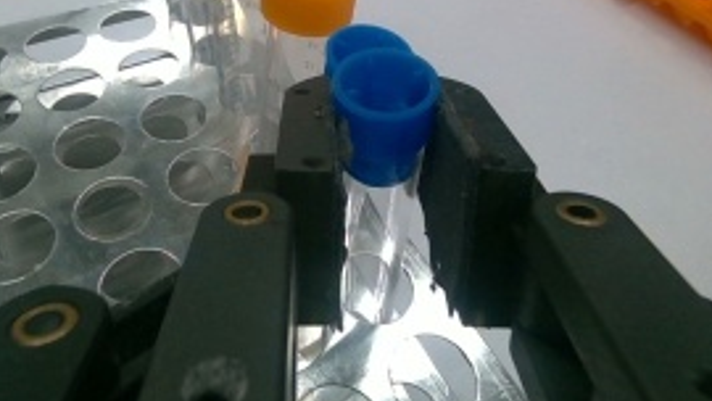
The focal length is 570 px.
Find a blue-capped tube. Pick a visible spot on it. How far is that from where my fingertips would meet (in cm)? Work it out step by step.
Where the fingertips would meet: pixel (369, 126), depth ≈ 11.2 cm
Blue-capped tube: pixel (386, 83), depth ≈ 10.7 cm
Forward = object depth − fingertip depth = 10.7 − 11.2 = -0.5 cm
Right of the fingertips ≈ 0.3 cm
Down from the fingertips ≈ -0.8 cm
Distance = √(forward² + right² + down²) = √((-0.5)² + 0.3² + (-0.8)²) = 1.0 cm
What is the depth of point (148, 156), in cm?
15.4
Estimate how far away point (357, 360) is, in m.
0.117
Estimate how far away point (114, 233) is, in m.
0.137
